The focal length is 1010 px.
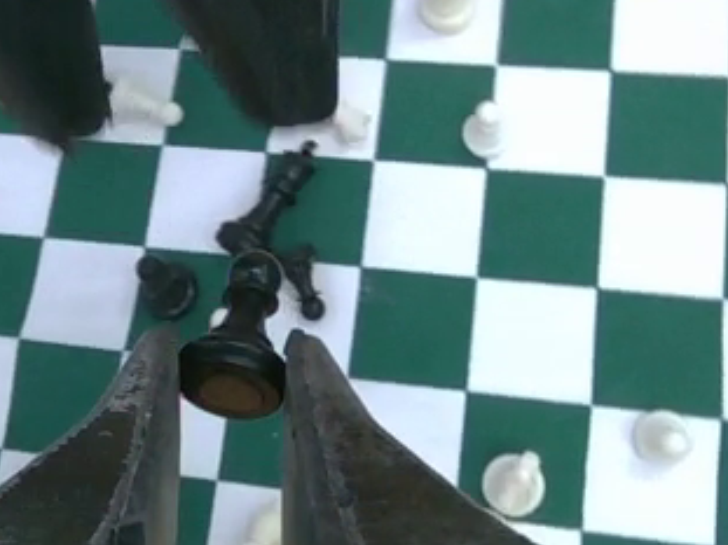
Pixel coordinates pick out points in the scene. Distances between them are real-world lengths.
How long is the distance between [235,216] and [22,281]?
0.254 ft

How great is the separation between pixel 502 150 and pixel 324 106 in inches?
8.41

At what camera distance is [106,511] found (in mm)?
82

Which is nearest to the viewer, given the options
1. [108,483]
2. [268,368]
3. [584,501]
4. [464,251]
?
[108,483]

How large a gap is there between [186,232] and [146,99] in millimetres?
49

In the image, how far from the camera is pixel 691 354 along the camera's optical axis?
319 millimetres

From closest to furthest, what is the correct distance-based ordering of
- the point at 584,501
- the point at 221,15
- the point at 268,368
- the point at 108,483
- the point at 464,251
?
1. the point at 108,483
2. the point at 221,15
3. the point at 268,368
4. the point at 584,501
5. the point at 464,251

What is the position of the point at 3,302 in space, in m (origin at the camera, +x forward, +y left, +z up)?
(0.337, 0.124, -0.011)

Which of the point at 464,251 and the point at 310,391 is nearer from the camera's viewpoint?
the point at 310,391

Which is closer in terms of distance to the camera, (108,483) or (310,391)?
(108,483)

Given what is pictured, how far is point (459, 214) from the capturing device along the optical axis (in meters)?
0.335

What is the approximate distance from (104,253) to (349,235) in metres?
0.084

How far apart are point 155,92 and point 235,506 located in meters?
0.146

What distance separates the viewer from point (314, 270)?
333 millimetres

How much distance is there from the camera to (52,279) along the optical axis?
0.339m

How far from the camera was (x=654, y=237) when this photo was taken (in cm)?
32.9

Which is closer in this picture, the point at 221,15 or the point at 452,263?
the point at 221,15

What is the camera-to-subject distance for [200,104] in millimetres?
351

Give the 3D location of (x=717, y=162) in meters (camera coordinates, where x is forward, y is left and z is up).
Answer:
(0.333, -0.110, 0.035)

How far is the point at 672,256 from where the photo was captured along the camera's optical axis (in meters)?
0.327

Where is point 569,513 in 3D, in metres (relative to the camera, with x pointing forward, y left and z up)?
(0.311, -0.060, -0.071)

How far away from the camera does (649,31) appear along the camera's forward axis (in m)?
0.346

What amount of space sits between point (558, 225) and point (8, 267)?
185 mm
